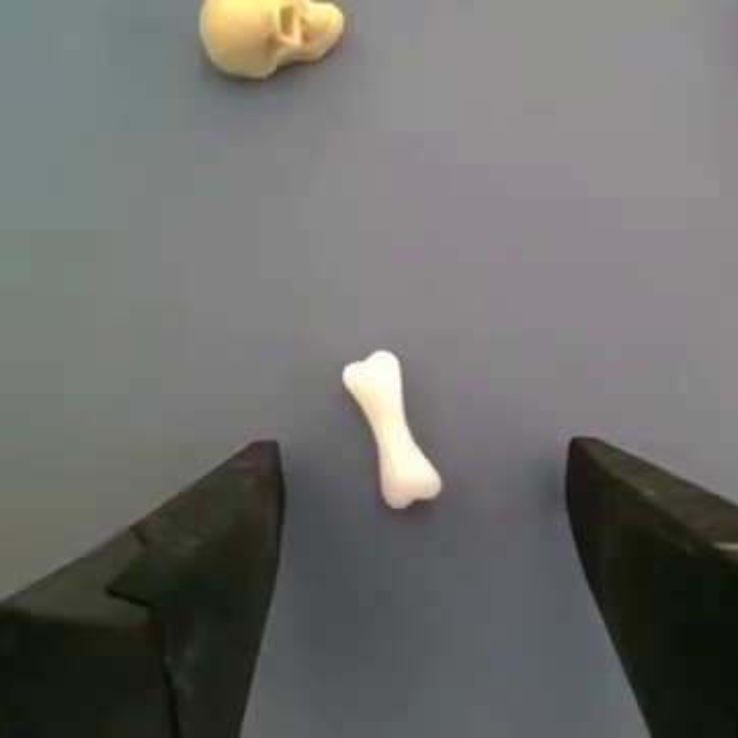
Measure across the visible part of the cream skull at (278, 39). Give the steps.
Real span ≈ 2.5 cm
Edge pixels: (201, 39), (339, 39)
Span in the image = 339 - 201 = 138 px
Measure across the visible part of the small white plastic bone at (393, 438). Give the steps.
Real span ≈ 2.4 cm
Edge pixels: (365, 359), (416, 500)
Span in the image = √((416 - 365)² + (500 - 359)²) = 150 px
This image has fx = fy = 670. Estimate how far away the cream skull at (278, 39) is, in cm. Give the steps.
Depth = focal length · real span / span in the image = 670 · 2.5 / 138 = 12.1 cm
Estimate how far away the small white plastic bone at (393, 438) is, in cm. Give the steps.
Depth = focal length · real span / span in the image = 670 · 2.4 / 150 = 10.7 cm
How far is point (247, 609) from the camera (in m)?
0.083
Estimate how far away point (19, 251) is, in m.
0.116
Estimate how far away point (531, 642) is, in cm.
10.7
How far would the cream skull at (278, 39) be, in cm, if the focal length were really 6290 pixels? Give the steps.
Depth = focal length · real span / span in the image = 6290 · 2.5 / 138 = 113.9 cm
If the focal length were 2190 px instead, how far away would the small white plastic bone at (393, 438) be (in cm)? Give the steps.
Depth = focal length · real span / span in the image = 2190 · 2.4 / 150 = 35.0 cm
